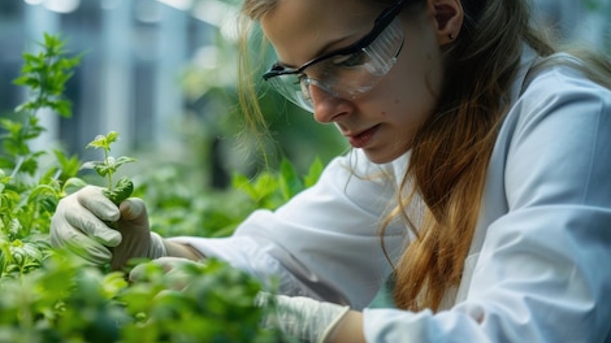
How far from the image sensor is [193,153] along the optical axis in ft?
21.1

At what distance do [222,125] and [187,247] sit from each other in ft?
14.0

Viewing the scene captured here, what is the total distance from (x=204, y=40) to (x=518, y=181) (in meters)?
8.93

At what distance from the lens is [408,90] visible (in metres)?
1.26

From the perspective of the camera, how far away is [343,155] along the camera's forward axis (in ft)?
5.60

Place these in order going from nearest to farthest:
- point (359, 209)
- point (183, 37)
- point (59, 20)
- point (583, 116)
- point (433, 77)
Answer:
point (583, 116)
point (433, 77)
point (359, 209)
point (59, 20)
point (183, 37)

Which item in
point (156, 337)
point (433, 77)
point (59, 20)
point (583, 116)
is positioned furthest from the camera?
point (59, 20)

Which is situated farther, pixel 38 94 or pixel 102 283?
pixel 38 94

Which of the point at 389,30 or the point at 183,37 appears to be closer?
the point at 389,30

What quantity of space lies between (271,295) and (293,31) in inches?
21.2

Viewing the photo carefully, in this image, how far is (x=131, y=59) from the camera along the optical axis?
8435 mm

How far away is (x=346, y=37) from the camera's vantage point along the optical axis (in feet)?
3.95

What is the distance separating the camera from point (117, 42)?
26.3ft

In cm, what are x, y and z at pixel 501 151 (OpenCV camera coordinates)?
(27, -3, 120)

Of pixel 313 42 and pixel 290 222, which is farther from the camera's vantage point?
pixel 290 222

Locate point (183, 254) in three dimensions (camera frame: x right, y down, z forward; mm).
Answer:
(-207, 141, 1470)

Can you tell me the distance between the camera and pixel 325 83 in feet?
4.04

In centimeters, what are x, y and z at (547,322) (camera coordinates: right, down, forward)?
(26, 16, 93)

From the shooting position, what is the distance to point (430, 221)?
4.38 ft

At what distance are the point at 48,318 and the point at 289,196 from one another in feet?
3.65

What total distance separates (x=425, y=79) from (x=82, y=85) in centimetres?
683

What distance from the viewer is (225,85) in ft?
18.9

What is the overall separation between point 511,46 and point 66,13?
6587 mm
